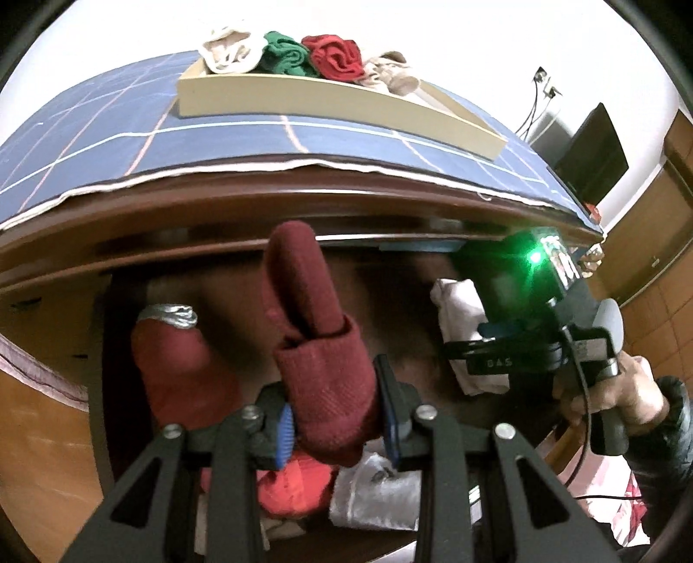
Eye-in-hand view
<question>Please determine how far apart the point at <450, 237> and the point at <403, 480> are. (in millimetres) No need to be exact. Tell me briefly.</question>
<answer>roughly 166 millimetres</answer>
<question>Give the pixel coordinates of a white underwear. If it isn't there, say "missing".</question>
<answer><459, 312></answer>
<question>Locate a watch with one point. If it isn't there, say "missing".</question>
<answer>missing</answer>
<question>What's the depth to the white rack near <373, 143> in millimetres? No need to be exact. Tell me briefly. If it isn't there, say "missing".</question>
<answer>missing</answer>
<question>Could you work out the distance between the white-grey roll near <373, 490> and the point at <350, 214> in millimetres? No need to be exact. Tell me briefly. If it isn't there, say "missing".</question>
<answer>I get 143 millimetres.</answer>
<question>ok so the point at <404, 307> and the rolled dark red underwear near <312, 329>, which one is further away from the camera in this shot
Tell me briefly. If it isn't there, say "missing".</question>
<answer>The point at <404, 307> is deeper.</answer>
